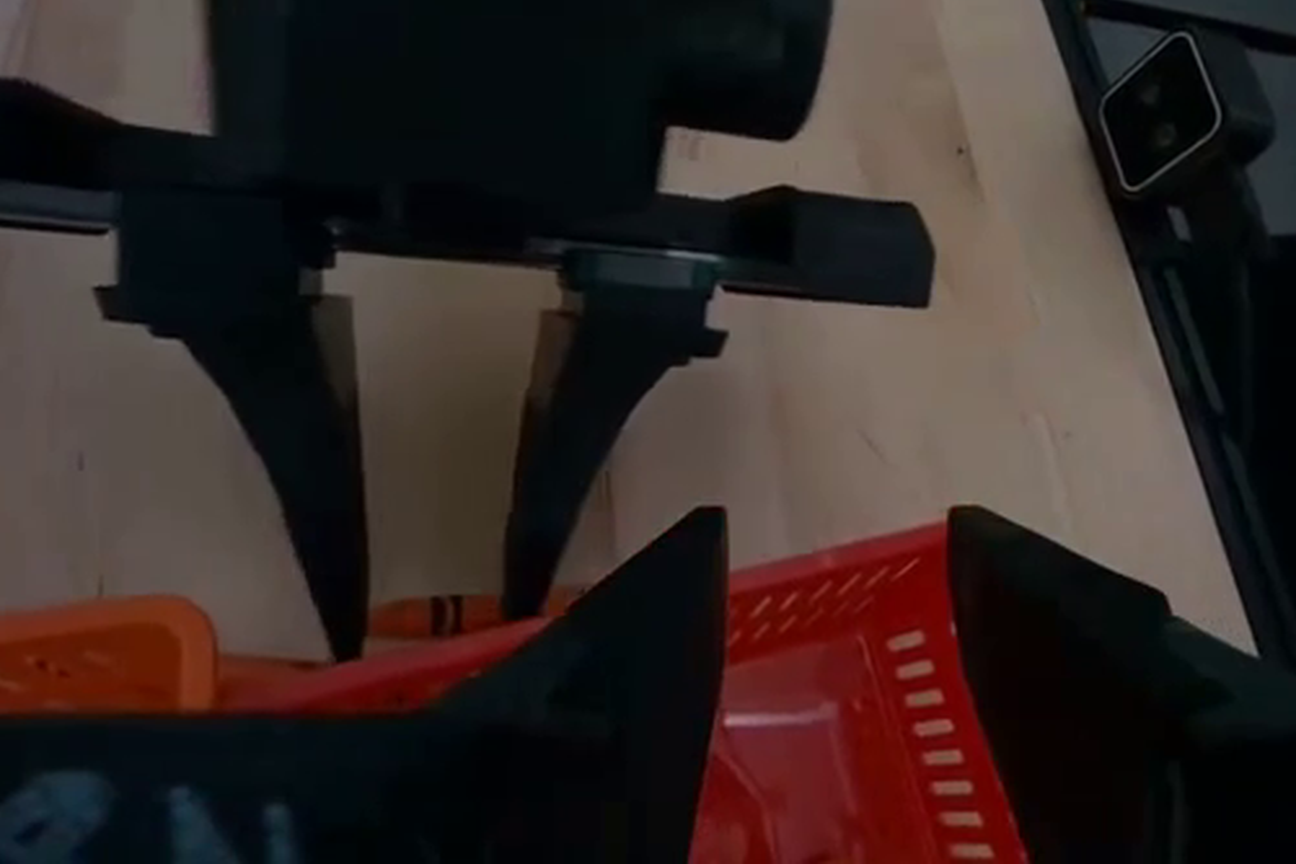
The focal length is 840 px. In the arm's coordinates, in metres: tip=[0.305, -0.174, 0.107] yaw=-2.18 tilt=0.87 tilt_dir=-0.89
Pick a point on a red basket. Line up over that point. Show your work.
Red basket: at (854, 782)
Spot straight below the gripper: (674, 684)
Error right in the image ≈ 0.047 m
Error up in the image ≈ -0.021 m
Image right, in the arm's axes = (cos(yaw), sin(yaw)) = (cos(-2.18), sin(-2.18)) = (-0.572, -0.820)
Image up, in the arm's axes = (-sin(yaw), cos(yaw)) = (0.820, -0.572)
Move = error right * image right + error up * image up = 0.047 * (-0.572, -0.820) + (-0.021) * (0.820, -0.572) = (-0.044, -0.027) m
Goal = tip + move = (0.305, -0.174) + (-0.044, -0.027) = (0.261, -0.201) m
Distance to move = sqrt((-0.044)^2 + (-0.027)^2) = 0.052 m
Lined up to begin with (within 0.02 m)? 0.052 >= 0.02, so no
